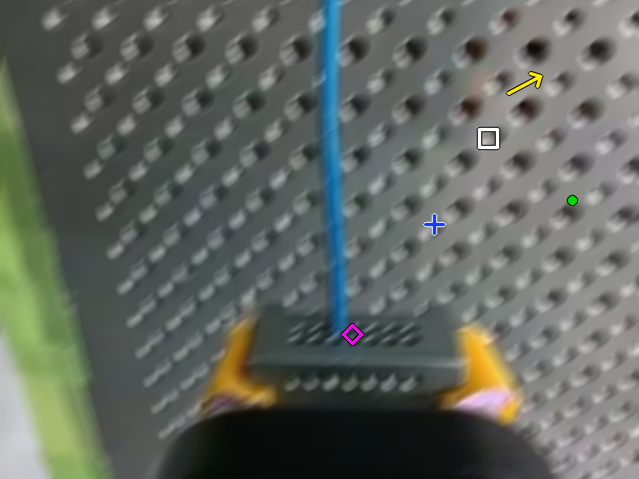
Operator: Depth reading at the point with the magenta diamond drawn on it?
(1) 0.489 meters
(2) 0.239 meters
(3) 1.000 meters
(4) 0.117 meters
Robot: 4
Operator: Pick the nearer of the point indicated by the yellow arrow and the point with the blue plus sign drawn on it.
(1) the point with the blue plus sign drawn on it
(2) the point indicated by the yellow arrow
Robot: 2
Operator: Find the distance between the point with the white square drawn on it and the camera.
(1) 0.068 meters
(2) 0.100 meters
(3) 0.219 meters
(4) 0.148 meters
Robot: 3
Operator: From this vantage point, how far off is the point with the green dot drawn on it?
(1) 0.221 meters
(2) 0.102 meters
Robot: 1
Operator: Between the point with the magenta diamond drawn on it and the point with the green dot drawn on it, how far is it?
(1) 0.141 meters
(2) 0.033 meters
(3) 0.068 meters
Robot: 1
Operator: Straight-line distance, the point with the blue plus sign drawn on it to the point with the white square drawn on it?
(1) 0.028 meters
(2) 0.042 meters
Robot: 2
